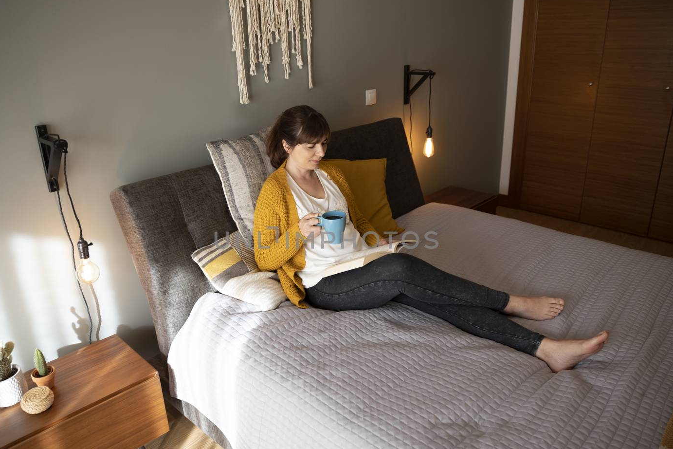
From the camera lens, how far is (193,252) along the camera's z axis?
1.92m

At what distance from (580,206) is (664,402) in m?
2.73

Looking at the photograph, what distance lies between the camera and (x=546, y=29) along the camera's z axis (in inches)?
145

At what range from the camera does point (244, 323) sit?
68.0 inches

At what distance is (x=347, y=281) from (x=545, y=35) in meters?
2.76

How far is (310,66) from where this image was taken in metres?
2.54

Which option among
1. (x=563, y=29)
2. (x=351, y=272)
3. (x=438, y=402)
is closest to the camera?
(x=438, y=402)

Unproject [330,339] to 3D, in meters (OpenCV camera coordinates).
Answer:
(-0.02, 0.36, 1.63)

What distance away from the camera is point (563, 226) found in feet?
12.6

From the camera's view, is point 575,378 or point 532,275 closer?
point 575,378

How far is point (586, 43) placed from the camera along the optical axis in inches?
138

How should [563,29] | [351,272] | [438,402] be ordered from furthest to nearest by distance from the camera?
[563,29], [351,272], [438,402]

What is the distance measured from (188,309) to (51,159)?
0.68 metres

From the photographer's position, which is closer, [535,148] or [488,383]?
[488,383]

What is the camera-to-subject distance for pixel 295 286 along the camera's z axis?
1.87 meters

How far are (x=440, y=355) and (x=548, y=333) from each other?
411 mm

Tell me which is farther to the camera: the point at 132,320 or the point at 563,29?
the point at 563,29

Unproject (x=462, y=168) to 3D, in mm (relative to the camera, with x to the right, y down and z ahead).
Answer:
(893, -395, 3791)

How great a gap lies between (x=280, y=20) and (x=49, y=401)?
1742mm

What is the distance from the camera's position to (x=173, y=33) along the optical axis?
2.02 meters

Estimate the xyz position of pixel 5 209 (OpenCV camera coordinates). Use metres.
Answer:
(-1.10, -0.05, 1.72)

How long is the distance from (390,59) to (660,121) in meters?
1.77

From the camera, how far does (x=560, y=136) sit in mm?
3805
